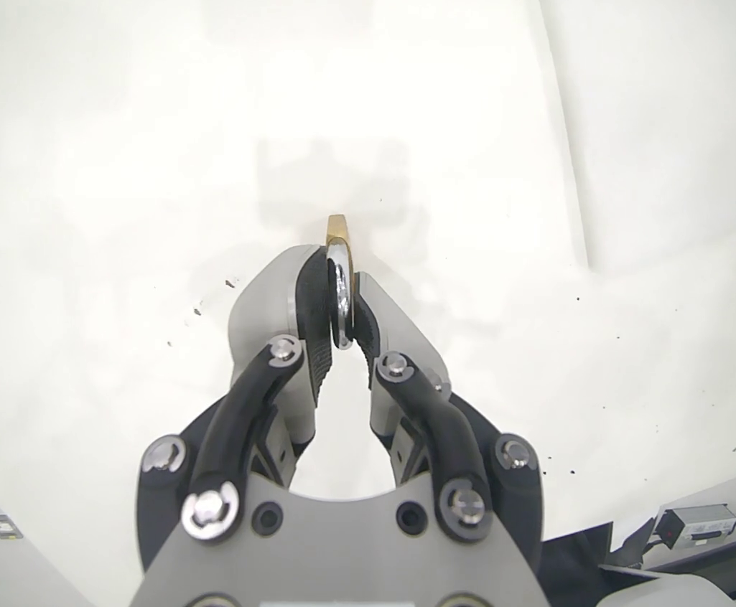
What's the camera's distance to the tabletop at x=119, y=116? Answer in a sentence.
That's 13.2 cm.
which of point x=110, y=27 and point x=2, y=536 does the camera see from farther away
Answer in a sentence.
It's point x=2, y=536.
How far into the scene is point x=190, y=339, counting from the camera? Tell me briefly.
17.8 cm.
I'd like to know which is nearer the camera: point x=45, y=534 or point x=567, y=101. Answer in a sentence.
That's point x=567, y=101.
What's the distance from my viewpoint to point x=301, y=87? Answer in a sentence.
It's roughly 13.4 cm from the lens.
